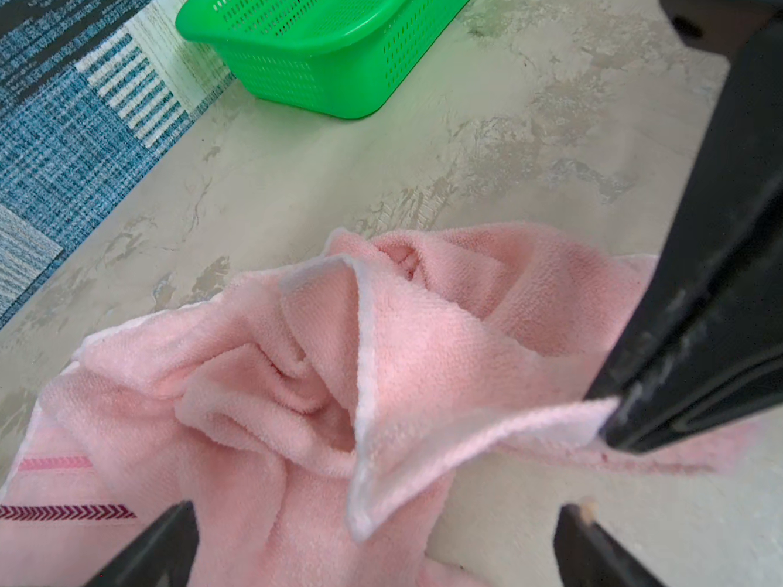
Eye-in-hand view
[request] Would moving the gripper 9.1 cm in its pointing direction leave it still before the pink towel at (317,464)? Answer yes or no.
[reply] no
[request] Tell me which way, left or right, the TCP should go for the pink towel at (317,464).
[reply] Going by the photo, left.
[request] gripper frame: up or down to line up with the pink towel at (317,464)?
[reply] It's down in the gripper's frame.
